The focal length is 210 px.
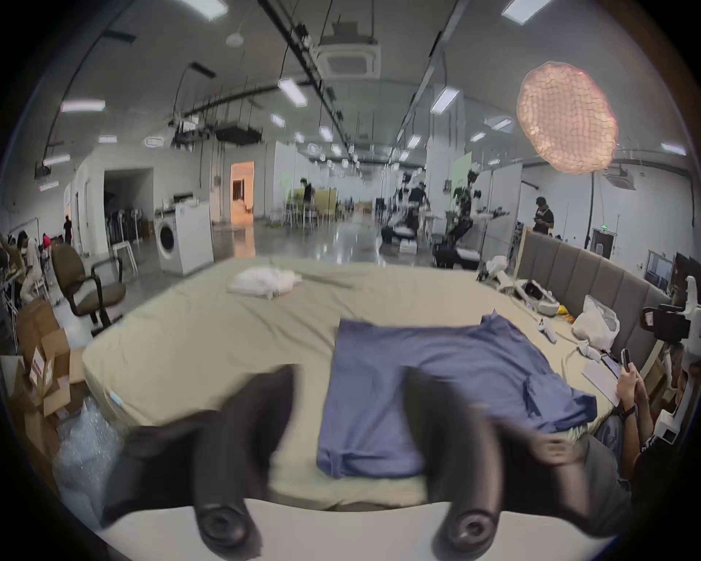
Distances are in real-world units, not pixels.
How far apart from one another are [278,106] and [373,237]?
20.503 ft

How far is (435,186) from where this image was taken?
18.372 feet

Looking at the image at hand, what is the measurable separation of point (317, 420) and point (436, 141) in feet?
23.608

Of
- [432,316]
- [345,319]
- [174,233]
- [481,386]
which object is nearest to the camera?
[481,386]

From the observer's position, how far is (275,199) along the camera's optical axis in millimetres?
6700

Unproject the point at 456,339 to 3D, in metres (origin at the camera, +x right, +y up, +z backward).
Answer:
(0.318, -0.175, -0.559)

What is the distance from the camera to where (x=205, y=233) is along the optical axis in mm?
2233

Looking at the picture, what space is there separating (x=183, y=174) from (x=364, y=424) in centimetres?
866.7

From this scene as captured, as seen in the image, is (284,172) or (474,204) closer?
(474,204)

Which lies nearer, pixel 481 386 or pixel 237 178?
pixel 481 386

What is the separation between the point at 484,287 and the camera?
3.285 feet

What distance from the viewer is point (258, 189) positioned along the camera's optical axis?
658.6 centimetres

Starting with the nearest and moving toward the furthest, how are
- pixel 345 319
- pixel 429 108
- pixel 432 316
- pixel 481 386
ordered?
pixel 481 386
pixel 345 319
pixel 432 316
pixel 429 108

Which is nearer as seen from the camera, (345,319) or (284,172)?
(345,319)

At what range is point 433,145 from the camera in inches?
204.74

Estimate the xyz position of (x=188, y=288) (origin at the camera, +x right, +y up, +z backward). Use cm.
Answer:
(-73.7, -3.1, -75.0)

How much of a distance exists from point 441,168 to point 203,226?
6.330 m

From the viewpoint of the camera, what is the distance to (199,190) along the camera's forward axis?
595.3 cm

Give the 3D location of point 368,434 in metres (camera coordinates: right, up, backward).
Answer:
(0.030, -0.258, -0.286)

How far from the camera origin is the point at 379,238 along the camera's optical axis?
15.991 feet

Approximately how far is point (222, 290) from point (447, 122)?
736.4 centimetres

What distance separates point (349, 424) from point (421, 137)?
8.263 metres

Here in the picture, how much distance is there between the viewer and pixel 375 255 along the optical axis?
339.9cm
